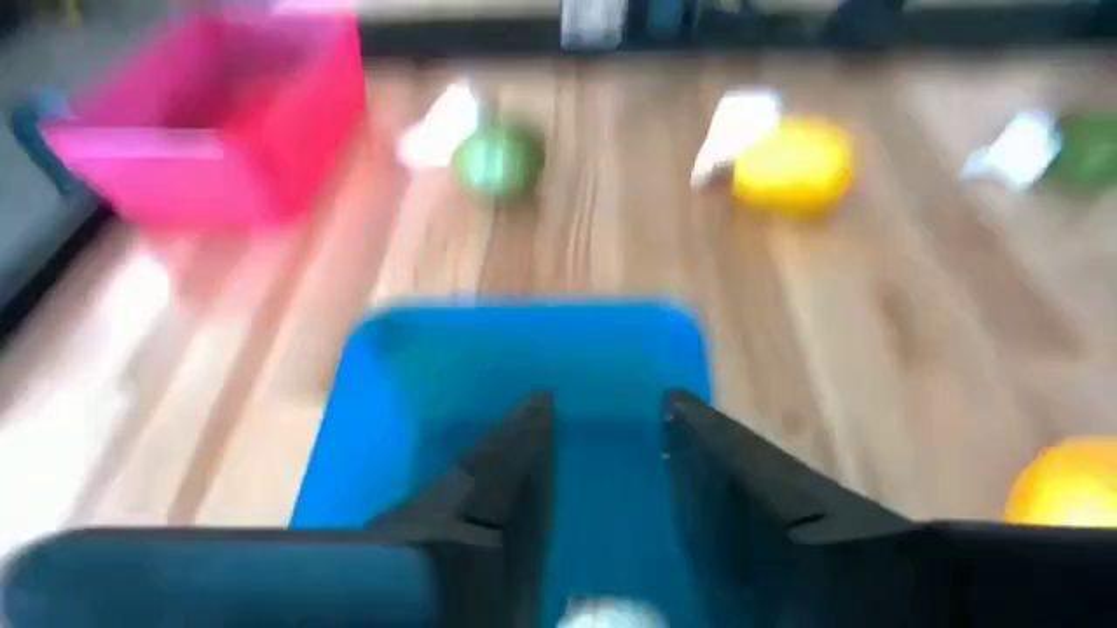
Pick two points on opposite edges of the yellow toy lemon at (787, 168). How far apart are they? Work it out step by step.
Actual size ≈ 6.4 cm
Edge pixels: (733, 168), (852, 168)
Size in the image = 852 − 733 = 119 px
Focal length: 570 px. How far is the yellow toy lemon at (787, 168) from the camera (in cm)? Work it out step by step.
Distance from the camera = focal length × actual size ÷ size in the image = 570 × 6.4 ÷ 119 = 30.7 cm
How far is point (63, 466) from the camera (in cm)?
24.7
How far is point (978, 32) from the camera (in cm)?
45.0
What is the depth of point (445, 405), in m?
0.247
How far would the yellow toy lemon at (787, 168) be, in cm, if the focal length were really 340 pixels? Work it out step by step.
Distance from the camera = focal length × actual size ÷ size in the image = 340 × 6.4 ÷ 119 = 18.3 cm
